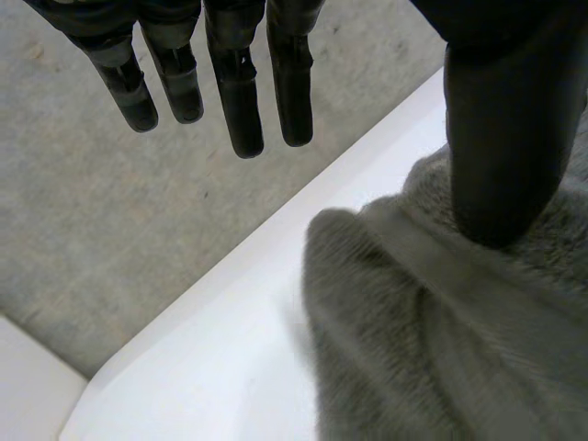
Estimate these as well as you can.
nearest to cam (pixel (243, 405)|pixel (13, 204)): pixel (243, 405)
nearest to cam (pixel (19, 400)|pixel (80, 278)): pixel (19, 400)
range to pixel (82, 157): 551 mm
